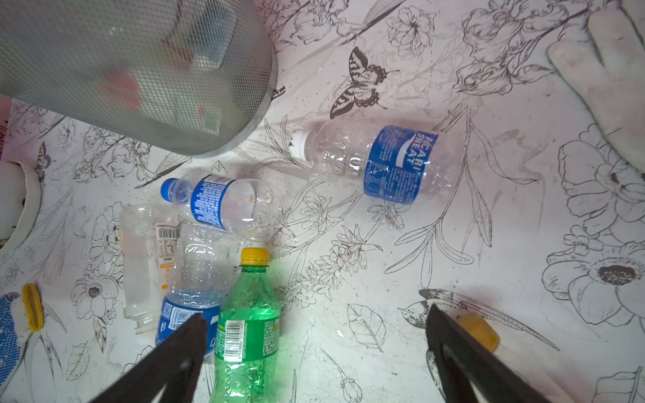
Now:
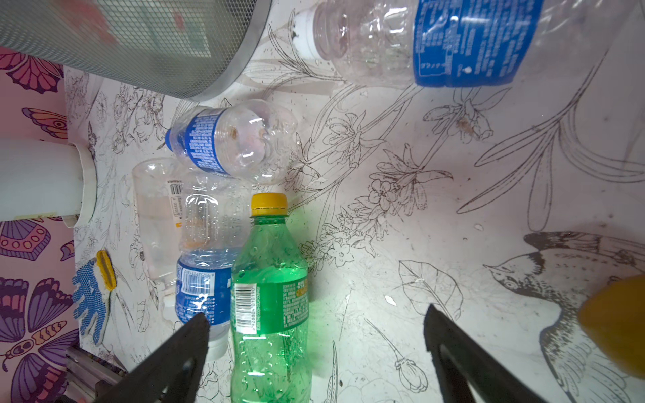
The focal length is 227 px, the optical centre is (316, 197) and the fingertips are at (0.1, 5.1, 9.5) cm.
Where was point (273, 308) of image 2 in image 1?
[256, 340]
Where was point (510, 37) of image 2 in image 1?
[408, 190]
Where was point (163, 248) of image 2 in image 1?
[145, 287]
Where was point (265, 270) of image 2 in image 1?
[252, 309]
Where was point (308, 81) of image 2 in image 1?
[292, 166]
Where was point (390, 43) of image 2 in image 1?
[351, 170]
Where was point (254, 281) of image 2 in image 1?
[243, 318]
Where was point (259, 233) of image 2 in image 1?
[247, 280]
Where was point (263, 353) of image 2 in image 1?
[244, 377]
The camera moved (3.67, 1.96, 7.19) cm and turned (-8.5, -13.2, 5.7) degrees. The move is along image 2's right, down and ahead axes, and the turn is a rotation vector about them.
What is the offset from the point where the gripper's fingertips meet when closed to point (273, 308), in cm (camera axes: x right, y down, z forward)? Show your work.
Match in image 1: (256, 340)
Lens distortion: small
Corrected for the turn = (256, 340) rotated by (8.5, 13.2, -5.7) degrees = (323, 296)
Shift in x = 323 - 273 = 50 px
Pixels from centre = 323 - 316 = 7 px
Depth = (focal length × move right - pixels from centre × move ahead) / shift = (227 × 3.67 - 7 × 7.19) / 50 = (833.09 - 50.33) / 50 = 782.76 / 50 = 15.7 cm
Right of the camera ≈ -3.0 cm
Down from the camera ≈ 7.2 cm
Offset = (right, down, depth) - fingertips = (-3.0, 7.2, 15.7) - (0.1, 5.1, 9.5) = (-3.1, 2.1, 6.2) cm
If I closed now, would that point be between the fingertips? no
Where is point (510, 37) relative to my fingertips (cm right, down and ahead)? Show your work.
Match in image 1: (408, 190)
Lens distortion: small, but non-square pixels can throw off triangulation
Depth ≈ 9.4 cm
Right of the camera ≈ 8.0 cm
Down from the camera ≈ -6.2 cm
Offset = (right, down, depth) - fingertips = (8.0, -6.2, 9.4) - (0.1, 5.1, 9.5) = (7.9, -11.3, -0.1) cm
If I closed now, would that point be between the fingertips? no
